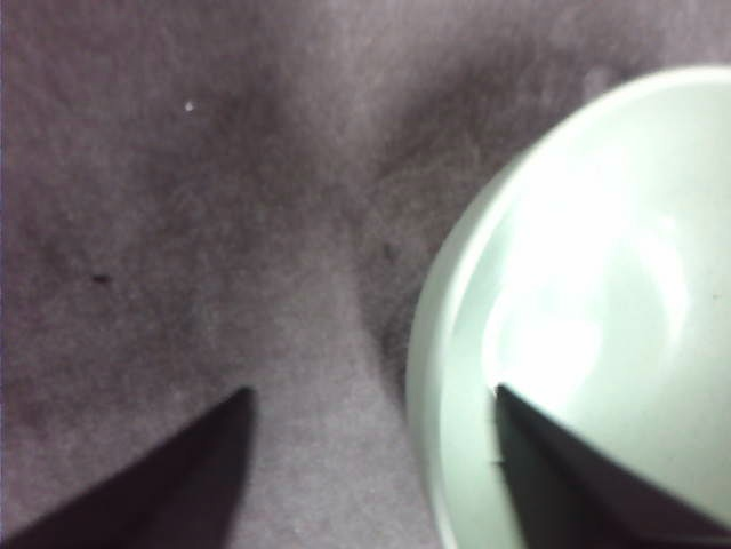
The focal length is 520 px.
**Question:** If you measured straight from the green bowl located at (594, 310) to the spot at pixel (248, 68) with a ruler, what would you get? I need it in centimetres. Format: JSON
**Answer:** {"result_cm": 12.2}

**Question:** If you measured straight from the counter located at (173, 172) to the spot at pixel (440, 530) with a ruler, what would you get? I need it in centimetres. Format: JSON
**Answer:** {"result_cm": 10.3}

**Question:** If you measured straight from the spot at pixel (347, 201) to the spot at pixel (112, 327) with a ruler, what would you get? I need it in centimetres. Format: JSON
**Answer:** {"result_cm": 6.8}

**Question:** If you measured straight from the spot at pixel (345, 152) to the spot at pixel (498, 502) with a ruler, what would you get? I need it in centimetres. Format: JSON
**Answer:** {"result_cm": 10.2}

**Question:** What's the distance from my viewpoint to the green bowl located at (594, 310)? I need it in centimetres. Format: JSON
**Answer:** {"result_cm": 16.0}

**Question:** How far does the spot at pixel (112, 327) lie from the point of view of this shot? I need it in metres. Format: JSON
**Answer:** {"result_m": 0.130}

